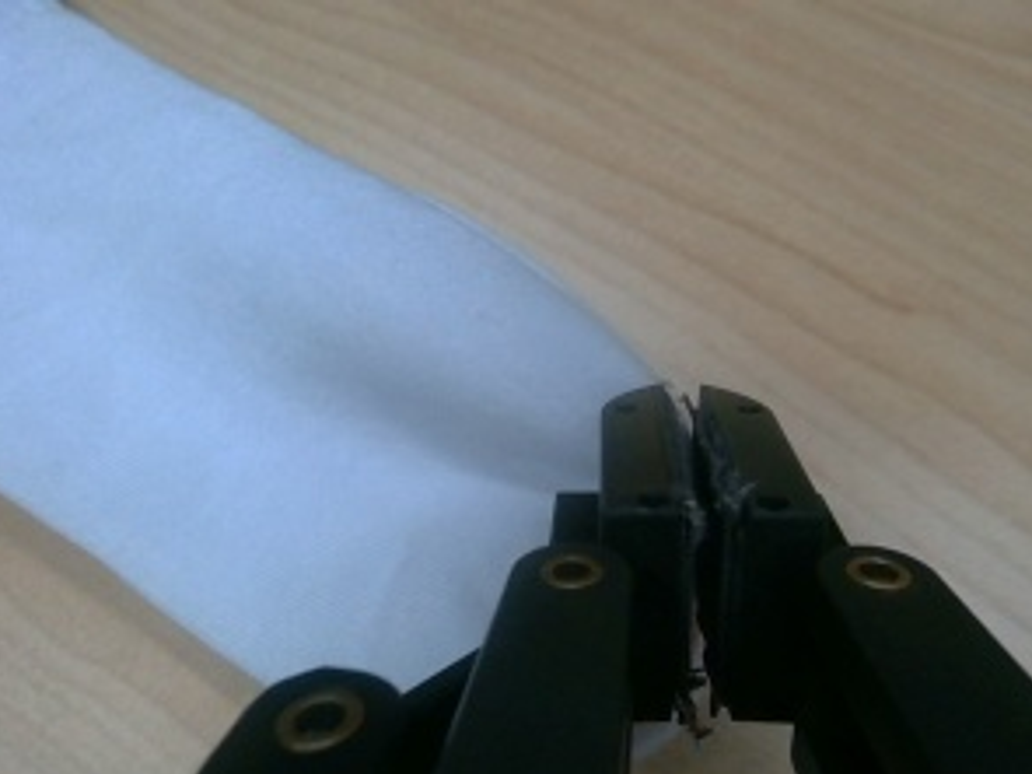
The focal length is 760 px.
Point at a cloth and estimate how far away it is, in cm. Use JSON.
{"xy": [201, 337], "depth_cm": 14.4}
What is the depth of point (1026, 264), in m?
0.169
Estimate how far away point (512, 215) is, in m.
0.162
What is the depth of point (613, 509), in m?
0.078
